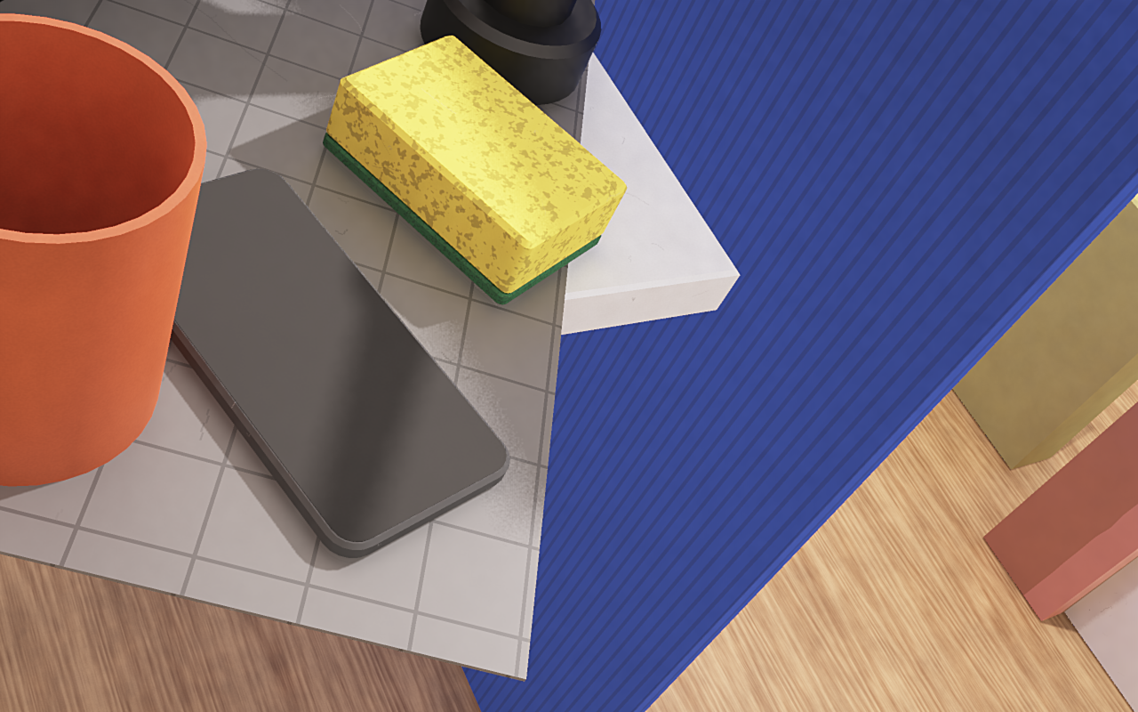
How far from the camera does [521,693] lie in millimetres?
1291

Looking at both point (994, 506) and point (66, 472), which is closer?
point (66, 472)

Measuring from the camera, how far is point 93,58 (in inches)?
13.86

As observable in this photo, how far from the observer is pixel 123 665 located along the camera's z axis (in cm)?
126.8

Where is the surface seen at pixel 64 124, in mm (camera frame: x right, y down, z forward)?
(-149, -69, 370)

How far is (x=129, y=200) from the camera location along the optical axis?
38.5cm

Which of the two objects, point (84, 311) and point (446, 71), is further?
point (446, 71)

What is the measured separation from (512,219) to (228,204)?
0.343 feet

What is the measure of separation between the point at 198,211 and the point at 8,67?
0.358ft

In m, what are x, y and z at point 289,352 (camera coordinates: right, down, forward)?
(-0.096, -0.001, 0.428)

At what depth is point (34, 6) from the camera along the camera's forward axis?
50.1cm

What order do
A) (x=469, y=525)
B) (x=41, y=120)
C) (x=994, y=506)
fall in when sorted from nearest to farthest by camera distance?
(x=41, y=120) → (x=469, y=525) → (x=994, y=506)

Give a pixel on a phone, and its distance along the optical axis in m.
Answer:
[323, 371], 0.428 m

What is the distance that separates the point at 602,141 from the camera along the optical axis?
58.3 cm

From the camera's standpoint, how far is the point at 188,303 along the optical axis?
426mm

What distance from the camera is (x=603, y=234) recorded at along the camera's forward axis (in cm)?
54.1

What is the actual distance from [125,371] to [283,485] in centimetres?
6.7

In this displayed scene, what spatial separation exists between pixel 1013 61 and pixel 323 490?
19.14 inches
